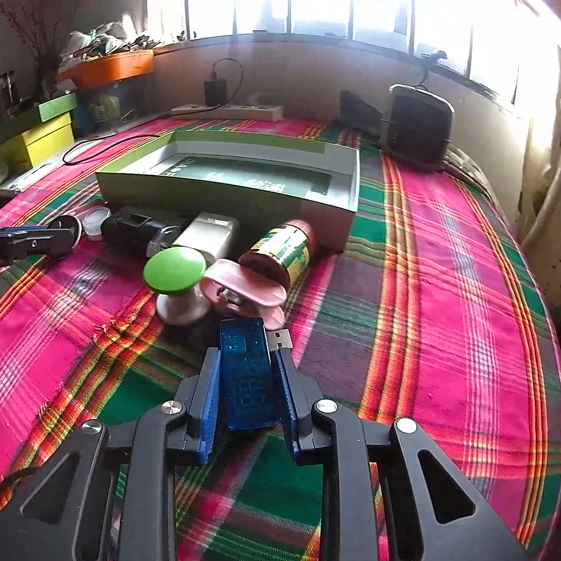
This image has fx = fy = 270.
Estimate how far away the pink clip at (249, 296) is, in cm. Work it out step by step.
Actual size ≈ 4.6 cm
Edge pixels: (204, 275), (283, 313)
Size in the image = √((283 - 204)² + (313 - 275)²) = 88 px
Distance = focal length · actual size / size in the image = 270 · 4.6 / 88 = 14.1 cm
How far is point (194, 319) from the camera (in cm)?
14.6
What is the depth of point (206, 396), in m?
0.081
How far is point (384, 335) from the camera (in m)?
0.136
